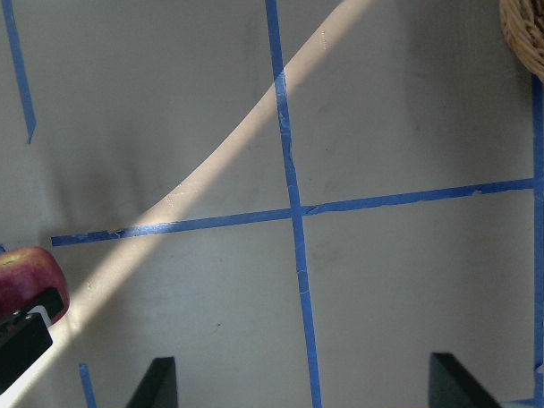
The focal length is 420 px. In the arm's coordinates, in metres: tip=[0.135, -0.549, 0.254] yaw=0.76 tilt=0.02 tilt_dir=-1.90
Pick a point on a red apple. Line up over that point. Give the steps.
Red apple: pixel (20, 273)
Spot straight below the gripper: (287, 241)
Offset right in the picture ~ -0.228 m
Offset up in the picture ~ -0.010 m
Picture right, in the arm's axes = (cos(yaw), sin(yaw)) = (cos(0.76), sin(0.76)) = (0.725, 0.689)
Picture up, in the arm's axes = (-sin(yaw), cos(yaw)) = (-0.689, 0.725)
Move = offset right * picture right + offset up * picture up = -0.228 * (0.725, 0.689) + (-0.010) * (-0.689, 0.725) = (-0.158, -0.164) m
New position = tip + move = (0.135, -0.549) + (-0.158, -0.164) = (-0.023, -0.713) m
Distance to move = sqrt((-0.158)**2 + (-0.164)**2) = 0.228 m
Already lined up (within 0.02 m)? 0.228 >= 0.02, so no
